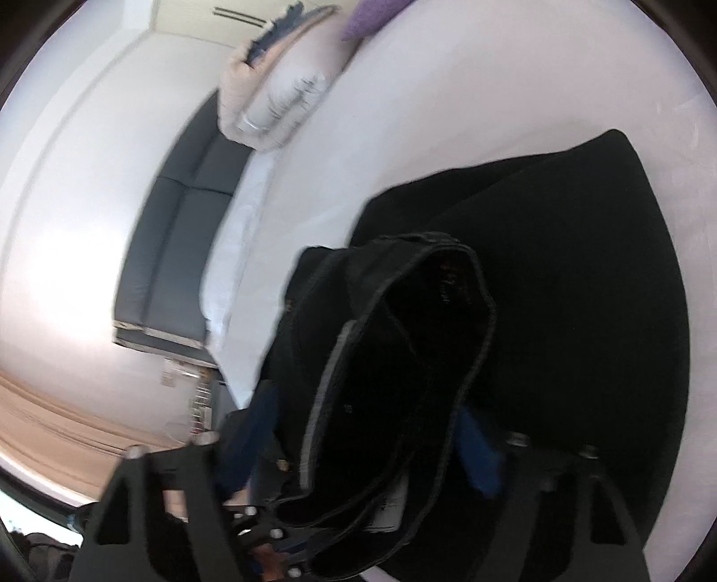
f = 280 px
point (546, 262) depth value: 8.5cm
farther from camera (point (195, 130) vs point (203, 464)): Point (195, 130)
nearest pick (point (279, 126), point (330, 129)): Point (330, 129)
sensor-to-point (172, 370) distance: 136.5cm
direct distance point (279, 126)–point (222, 161): 70.5cm
point (195, 130) / point (172, 370) distance: 155.9cm
point (222, 161) distance from lens: 142.7cm
